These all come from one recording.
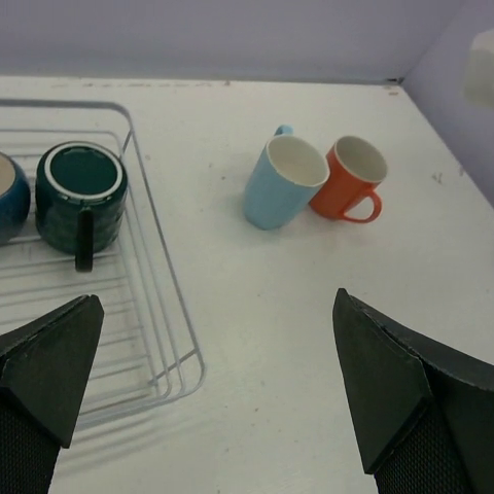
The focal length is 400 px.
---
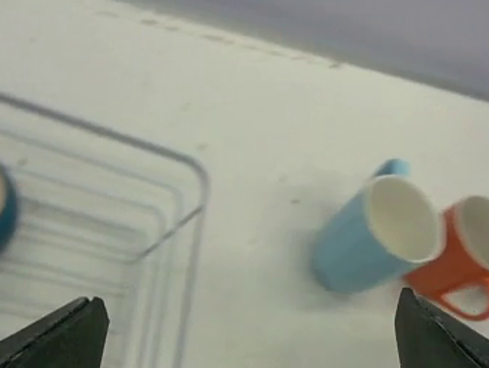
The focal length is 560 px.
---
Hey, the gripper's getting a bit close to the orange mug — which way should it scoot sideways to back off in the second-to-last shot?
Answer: Left.
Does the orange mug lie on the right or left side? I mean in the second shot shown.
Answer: Right.
